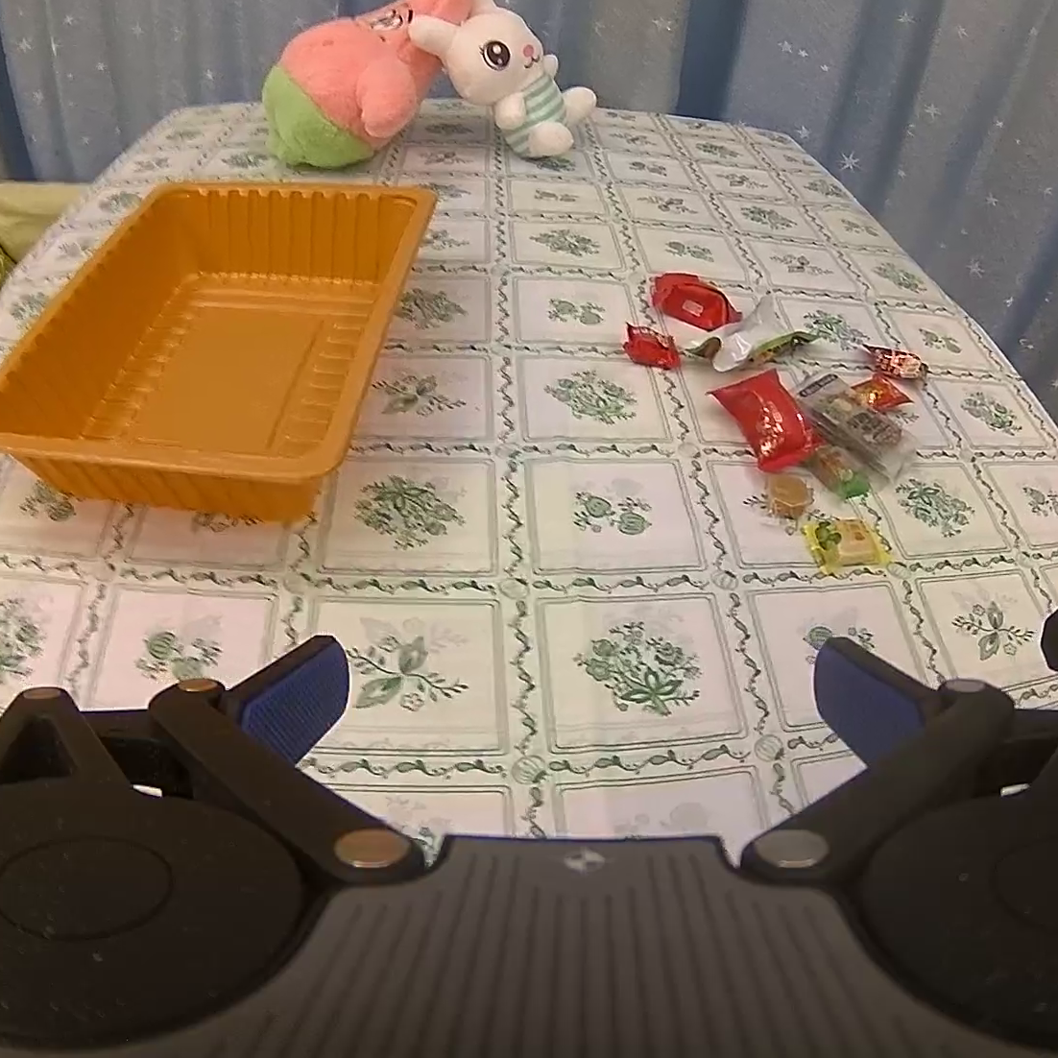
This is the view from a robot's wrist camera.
object length the red packet at (764, 410):
6 cm
less depth (the pink-and-green plush at (348, 84) vs the red packet at (764, 410)):
the red packet
the red packet at (764, 410) breadth:
4 cm
the orange tray at (199, 371) distance from the pink-and-green plush at (348, 84):
29 cm
